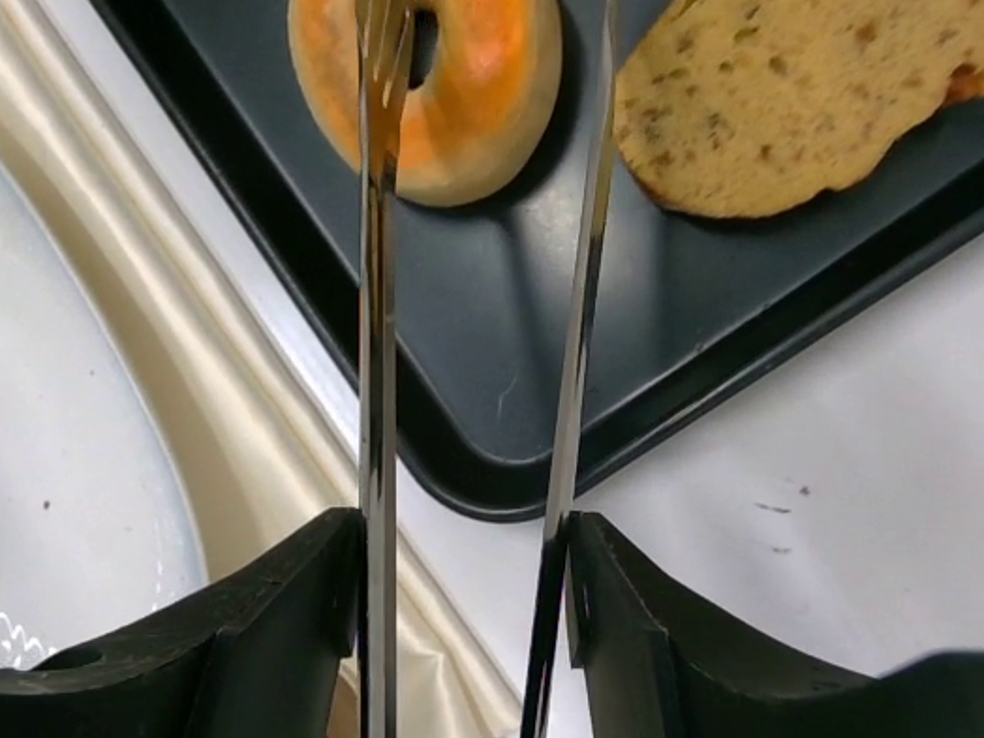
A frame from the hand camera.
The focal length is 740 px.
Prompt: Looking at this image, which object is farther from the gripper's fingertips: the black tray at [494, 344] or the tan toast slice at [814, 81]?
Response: tan toast slice

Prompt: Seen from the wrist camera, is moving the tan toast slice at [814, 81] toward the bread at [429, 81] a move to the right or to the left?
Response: left

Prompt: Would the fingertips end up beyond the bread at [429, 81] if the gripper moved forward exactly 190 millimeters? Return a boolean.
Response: true

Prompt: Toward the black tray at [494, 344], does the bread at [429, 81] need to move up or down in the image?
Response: down

